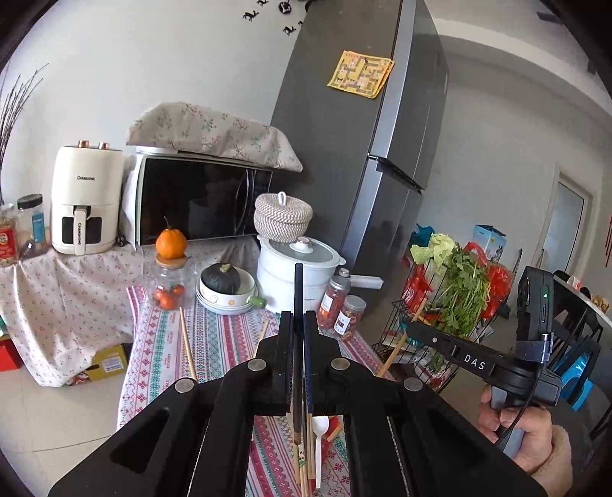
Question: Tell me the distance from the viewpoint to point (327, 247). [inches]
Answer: Approx. 29.1 inches

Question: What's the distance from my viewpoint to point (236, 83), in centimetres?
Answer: Approx. 80.1 centimetres

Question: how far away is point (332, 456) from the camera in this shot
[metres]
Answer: Approx. 0.290 metres

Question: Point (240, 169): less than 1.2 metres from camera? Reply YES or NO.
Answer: YES

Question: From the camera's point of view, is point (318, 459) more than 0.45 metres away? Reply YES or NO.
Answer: NO

